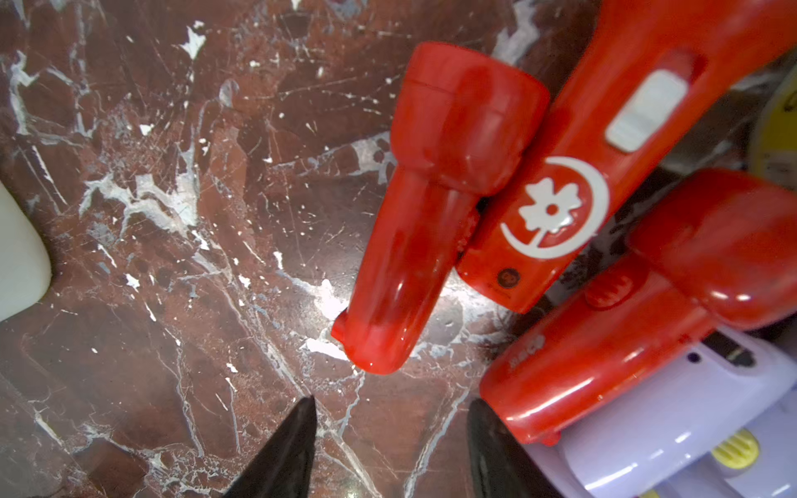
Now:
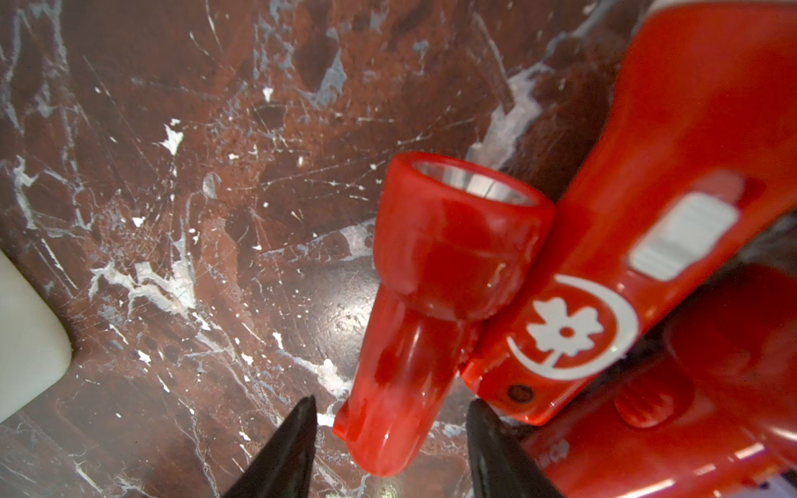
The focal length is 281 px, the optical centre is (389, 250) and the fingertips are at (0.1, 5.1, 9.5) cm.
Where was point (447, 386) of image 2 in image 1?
[447, 271]
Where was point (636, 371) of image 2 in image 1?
[604, 270]
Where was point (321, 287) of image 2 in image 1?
[327, 203]
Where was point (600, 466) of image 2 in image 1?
[569, 348]
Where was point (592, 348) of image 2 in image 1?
[572, 223]
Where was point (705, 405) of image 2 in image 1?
[657, 282]
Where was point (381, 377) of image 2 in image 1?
[388, 261]
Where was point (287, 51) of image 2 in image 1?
out of view
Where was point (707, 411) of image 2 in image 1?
[657, 288]
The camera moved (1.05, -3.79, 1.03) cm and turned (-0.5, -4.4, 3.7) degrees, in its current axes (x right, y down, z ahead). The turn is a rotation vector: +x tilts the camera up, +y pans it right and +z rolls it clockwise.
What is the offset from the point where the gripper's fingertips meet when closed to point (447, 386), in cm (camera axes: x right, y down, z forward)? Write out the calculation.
In image 1: (447, 271)
Lens distortion: small
Corrected for the turn = (447, 271) rotated by (0.5, 4.4, -3.7) degrees = (471, 264)
Disparity in y = 264 − 386 = -122 px
Pixels from centre = 264 − 250 = 14 px
Depth = (focal length × move down − pixels from centre × move ahead) / disparity = (281 × (-3.79) − 14 × 1.03) / (-122) = (-1064.99 − 14.42) / (-122) = -1079.41 / (-122) = 8.8 cm
Right of the camera ≈ 1.8 cm
Down from the camera ≈ 4.0 cm
Offset = (right, down, depth) − fingertips = (1.8, 4.0, 8.8) − (0.1, 5.1, 9.5) = (1.7, -1.1, -0.7) cm
Between the fingers? maybe
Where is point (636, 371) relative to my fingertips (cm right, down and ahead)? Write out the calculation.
In image 1: (604, 270)
Lens distortion: small
Corrected for the turn = (604, 270) rotated by (0.5, 4.4, -3.7) degrees = (641, 253)
Disparity in y = 253 − 371 = -118 px
Pixels from centre = 253 − 250 = 3 px
Depth = (focal length × move down − pixels from centre × move ahead) / disparity = (281 × (-3.79) − 3 × 1.03) / (-118) = (-1064.99 − 3.09) / (-118) = -1068.08 / (-118) = 9.1 cm
Right of the camera ≈ 8.1 cm
Down from the camera ≈ 3.6 cm
Offset = (right, down, depth) − fingertips = (8.1, 3.6, 9.1) − (0.1, 5.1, 9.5) = (8.0, -1.5, -0.4) cm
Between the fingers? no
